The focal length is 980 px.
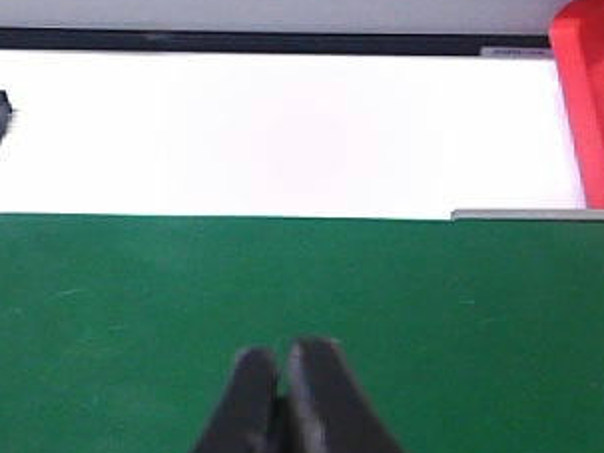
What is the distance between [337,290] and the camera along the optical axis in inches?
13.49

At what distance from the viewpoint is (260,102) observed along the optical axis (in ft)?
1.654

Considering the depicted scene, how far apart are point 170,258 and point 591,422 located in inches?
5.91

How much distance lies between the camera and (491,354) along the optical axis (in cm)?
32.6

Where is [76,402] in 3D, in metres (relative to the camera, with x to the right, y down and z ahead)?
(-0.072, 0.056, 0.318)

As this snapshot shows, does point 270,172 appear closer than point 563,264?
No

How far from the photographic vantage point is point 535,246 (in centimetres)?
35.2

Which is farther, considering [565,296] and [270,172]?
[270,172]

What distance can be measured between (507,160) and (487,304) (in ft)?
0.503

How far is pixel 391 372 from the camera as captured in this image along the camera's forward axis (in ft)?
1.057

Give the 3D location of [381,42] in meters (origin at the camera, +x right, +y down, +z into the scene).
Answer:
(0.044, -0.100, 0.532)

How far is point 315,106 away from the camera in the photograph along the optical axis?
502 millimetres

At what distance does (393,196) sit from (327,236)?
4.40 inches

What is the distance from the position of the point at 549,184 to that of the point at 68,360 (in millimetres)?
246

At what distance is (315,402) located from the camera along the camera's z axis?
0.320 ft

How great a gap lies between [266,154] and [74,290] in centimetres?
16.1

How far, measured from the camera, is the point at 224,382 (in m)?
0.322

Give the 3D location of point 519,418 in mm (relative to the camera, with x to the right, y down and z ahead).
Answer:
(67, 59, 312)

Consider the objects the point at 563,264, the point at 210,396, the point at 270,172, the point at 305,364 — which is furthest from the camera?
the point at 270,172

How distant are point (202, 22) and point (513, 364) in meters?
0.286

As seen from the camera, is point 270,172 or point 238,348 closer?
point 238,348

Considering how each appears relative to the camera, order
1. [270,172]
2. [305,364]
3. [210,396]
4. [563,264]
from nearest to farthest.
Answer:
[305,364], [210,396], [563,264], [270,172]

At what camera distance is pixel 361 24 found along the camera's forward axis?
0.527 meters
